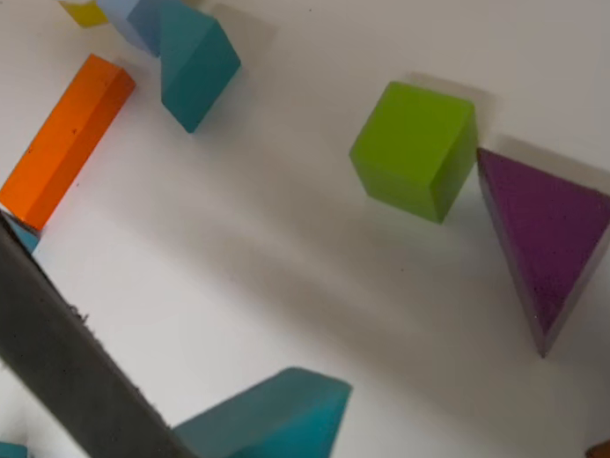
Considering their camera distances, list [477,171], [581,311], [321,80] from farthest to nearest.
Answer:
[321,80], [477,171], [581,311]

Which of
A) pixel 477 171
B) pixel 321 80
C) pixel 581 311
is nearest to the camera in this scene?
pixel 581 311

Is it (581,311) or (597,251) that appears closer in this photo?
(597,251)

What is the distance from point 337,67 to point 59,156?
0.138 metres

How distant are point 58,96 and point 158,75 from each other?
66 mm

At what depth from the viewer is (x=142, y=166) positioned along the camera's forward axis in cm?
27.8

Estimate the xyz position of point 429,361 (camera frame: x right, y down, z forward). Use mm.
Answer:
(39, 42, 211)

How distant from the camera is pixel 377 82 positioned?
0.843ft

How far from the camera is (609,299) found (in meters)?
0.206

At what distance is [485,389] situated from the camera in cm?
20.4

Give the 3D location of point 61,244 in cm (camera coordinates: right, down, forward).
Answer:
(-12.1, 0.7, 27.5)

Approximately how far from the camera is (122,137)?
289mm

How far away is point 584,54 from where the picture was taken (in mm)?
238

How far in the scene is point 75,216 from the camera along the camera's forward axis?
0.916ft

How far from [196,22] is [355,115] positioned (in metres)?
0.080

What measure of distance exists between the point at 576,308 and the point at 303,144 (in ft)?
0.367

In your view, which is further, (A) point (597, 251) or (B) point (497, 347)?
(B) point (497, 347)

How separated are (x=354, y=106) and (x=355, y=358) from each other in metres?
0.097

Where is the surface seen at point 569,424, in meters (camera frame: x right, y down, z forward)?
(0.074, 0.054, 0.195)

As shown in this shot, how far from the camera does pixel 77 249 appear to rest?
27.1 centimetres

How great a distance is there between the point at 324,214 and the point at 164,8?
0.120 m

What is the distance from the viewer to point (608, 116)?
0.227 meters
